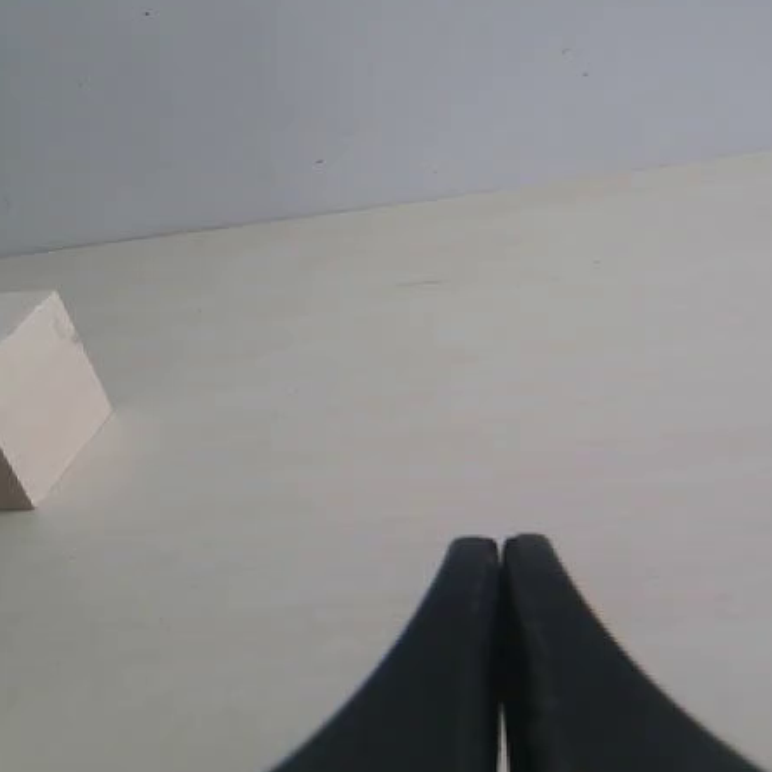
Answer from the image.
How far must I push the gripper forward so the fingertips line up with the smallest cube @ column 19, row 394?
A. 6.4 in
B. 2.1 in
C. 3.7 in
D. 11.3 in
D
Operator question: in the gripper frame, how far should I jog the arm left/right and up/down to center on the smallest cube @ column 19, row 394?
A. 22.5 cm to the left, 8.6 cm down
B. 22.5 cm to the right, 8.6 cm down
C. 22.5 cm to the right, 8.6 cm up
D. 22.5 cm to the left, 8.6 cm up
A
